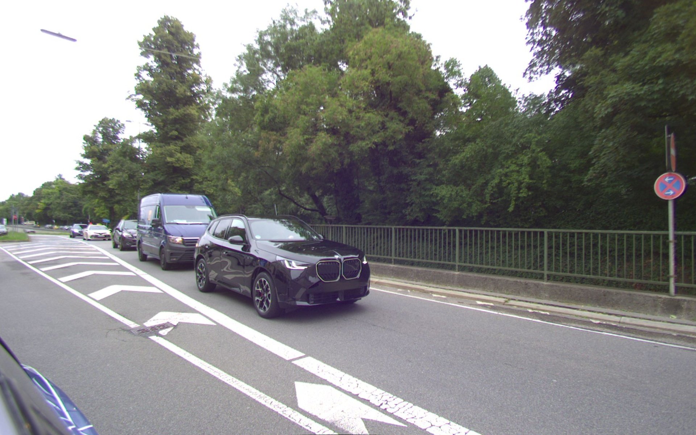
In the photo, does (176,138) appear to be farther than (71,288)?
Yes

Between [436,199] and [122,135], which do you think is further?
[122,135]

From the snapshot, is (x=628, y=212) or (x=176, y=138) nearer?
(x=628, y=212)

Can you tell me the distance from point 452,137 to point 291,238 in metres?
9.81

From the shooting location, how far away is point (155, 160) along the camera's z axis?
37.3m

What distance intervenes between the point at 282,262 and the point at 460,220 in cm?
1074

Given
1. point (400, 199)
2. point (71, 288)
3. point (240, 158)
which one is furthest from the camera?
point (240, 158)

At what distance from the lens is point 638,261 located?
35.5 feet

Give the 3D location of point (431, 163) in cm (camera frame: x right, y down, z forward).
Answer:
(360, -207, 1466)

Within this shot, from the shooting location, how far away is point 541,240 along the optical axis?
12710 millimetres

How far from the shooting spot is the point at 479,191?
13.8 metres

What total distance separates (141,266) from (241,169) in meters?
9.29

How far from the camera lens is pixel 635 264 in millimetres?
10818

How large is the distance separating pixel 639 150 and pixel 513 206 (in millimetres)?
4488

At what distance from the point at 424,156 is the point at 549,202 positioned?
610cm

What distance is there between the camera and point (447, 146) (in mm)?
14558

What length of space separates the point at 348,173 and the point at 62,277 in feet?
45.2

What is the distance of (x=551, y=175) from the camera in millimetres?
10904

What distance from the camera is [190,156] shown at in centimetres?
3655

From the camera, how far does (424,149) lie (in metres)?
16.5

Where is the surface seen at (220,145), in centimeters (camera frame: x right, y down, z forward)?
(-777, -441, 2309)

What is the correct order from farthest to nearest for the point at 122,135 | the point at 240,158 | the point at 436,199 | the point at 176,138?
the point at 122,135
the point at 176,138
the point at 240,158
the point at 436,199

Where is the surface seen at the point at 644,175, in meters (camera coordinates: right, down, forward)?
(8.53, -1.10, 10.22)
